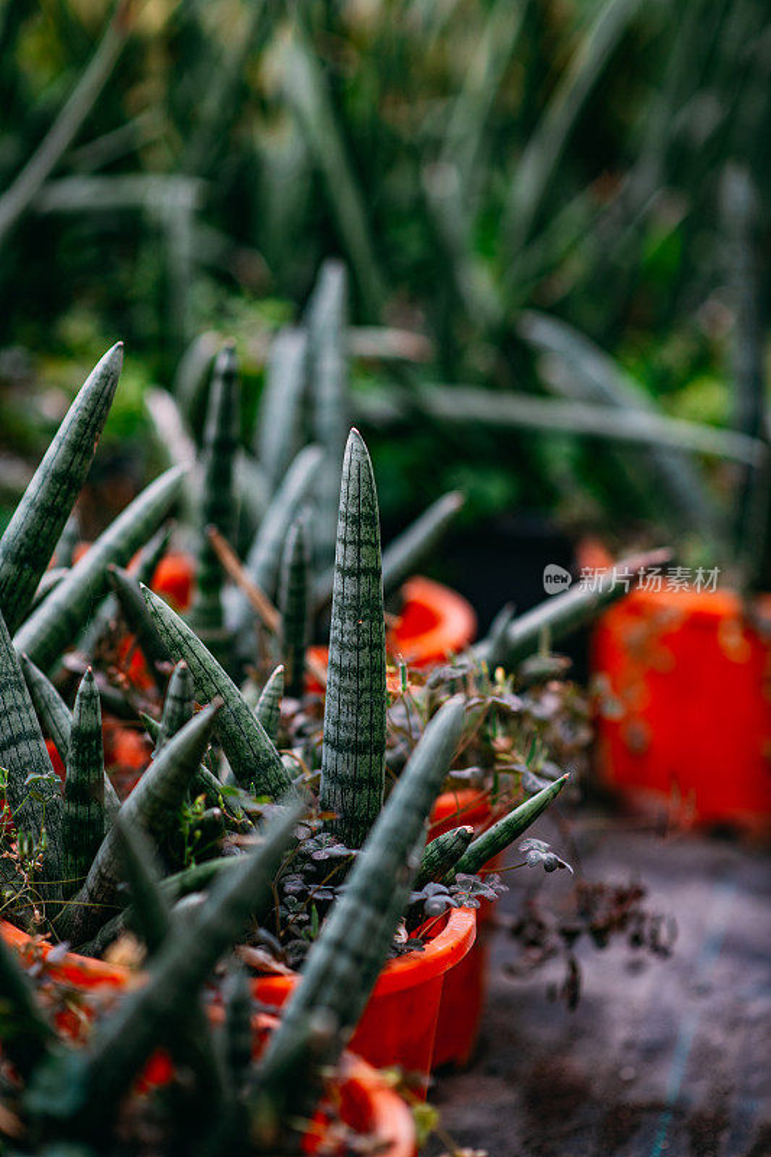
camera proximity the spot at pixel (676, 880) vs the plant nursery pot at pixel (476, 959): The plant nursery pot at pixel (476, 959)
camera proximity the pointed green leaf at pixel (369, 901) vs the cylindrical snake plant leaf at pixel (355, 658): The pointed green leaf
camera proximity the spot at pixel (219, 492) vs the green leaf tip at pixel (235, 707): The green leaf tip at pixel (235, 707)
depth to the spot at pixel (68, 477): 27.9 in
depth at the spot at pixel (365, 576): 25.4 in
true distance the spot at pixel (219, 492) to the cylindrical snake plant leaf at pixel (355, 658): 9.6 in
